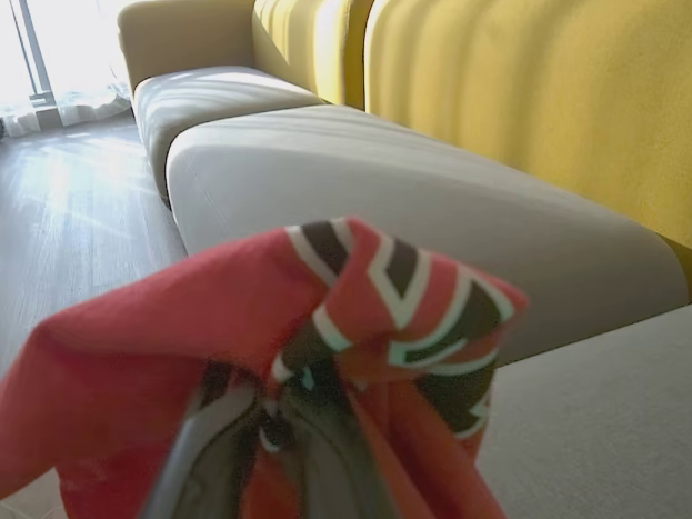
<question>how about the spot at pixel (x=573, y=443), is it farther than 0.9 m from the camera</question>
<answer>No</answer>
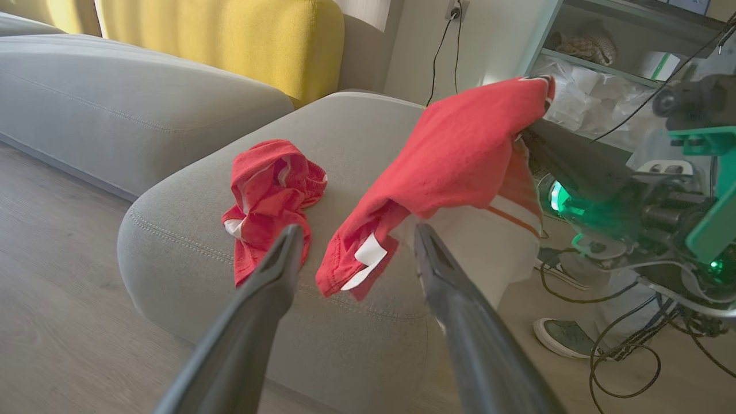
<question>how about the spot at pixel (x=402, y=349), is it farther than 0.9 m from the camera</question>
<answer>No</answer>
